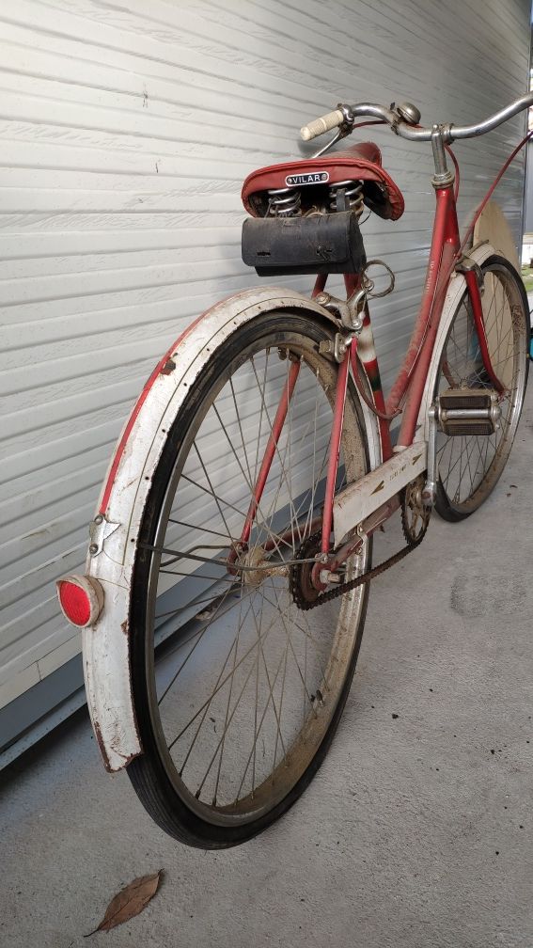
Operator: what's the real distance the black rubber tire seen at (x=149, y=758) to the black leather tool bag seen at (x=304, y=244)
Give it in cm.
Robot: roughly 70.9cm
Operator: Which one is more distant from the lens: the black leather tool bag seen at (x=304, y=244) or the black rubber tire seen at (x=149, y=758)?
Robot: the black leather tool bag
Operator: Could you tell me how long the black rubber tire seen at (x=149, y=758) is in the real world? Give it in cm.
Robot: roughly 60.3cm
